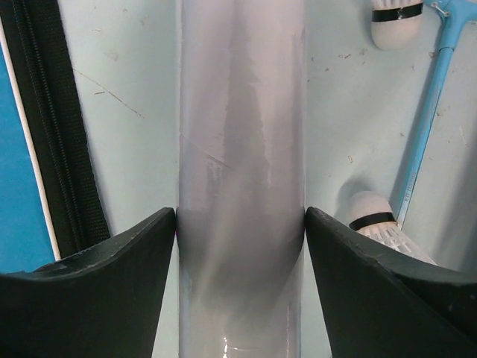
After a 90-degree clockwise rotation of the image, is the white tube located at (x=241, y=212) positioned above or below the white shuttlecock located at (x=396, y=18)?
Answer:
above
Tap the white shuttlecock located at (x=396, y=18) on its right side, camera view. Does the white shuttlecock located at (x=396, y=18) end up farther or closer, relative to the white tube located at (x=241, y=212)?
Answer:
closer
Compared with the white tube located at (x=241, y=212), does the white shuttlecock located at (x=396, y=18) have more room between it and the photo's top edge?
Answer:
no
